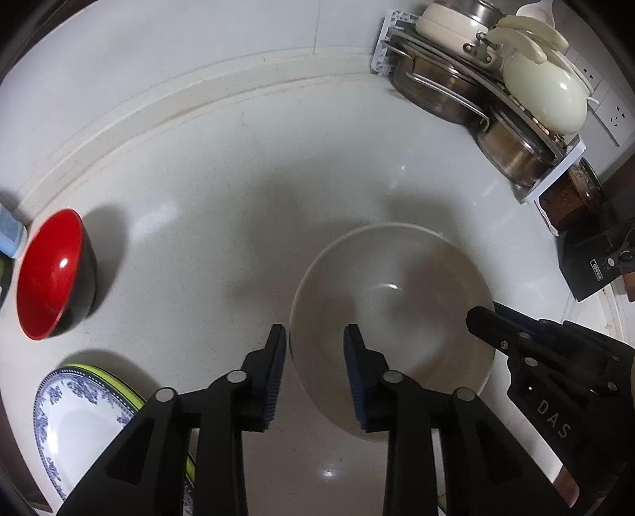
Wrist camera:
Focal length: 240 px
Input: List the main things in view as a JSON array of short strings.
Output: ["red bowl", "large white bowl", "stacked plates", "metal pots", "rack", "cream-coloured kettle", "wall socket", "white countertop", "black gripper"]
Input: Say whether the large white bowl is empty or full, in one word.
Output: Empty
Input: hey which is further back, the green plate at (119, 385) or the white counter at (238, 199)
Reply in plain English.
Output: The white counter is further away.
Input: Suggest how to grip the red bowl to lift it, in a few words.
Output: Pinch it by the rim
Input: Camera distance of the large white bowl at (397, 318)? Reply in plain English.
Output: 173 mm from the camera.
